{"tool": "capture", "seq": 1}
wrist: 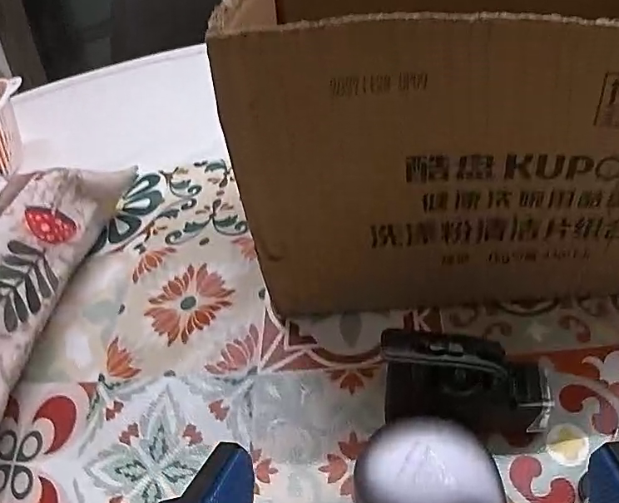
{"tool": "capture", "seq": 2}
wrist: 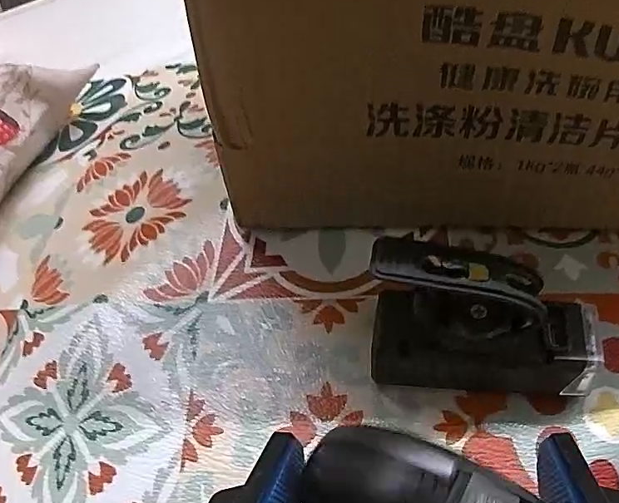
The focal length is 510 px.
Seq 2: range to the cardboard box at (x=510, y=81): 138mm
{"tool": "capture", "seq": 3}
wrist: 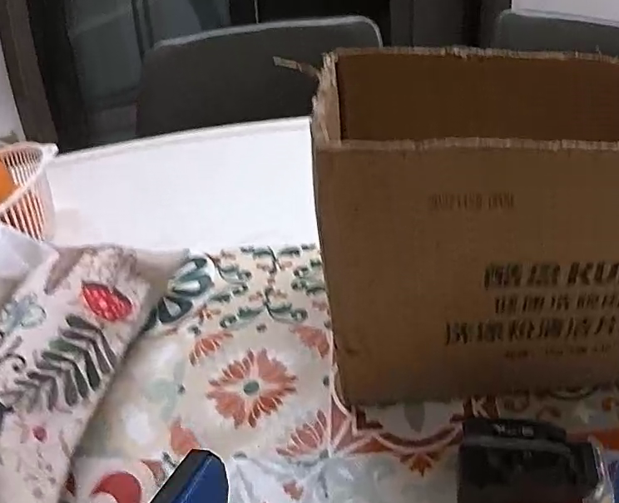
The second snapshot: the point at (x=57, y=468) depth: 150mm
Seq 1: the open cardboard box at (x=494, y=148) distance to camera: 177mm
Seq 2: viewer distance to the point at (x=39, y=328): 190mm
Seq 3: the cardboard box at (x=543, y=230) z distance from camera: 188mm
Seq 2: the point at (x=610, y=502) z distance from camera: 72mm
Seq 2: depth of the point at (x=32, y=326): 191mm
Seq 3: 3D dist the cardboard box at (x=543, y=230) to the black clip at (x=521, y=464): 100mm
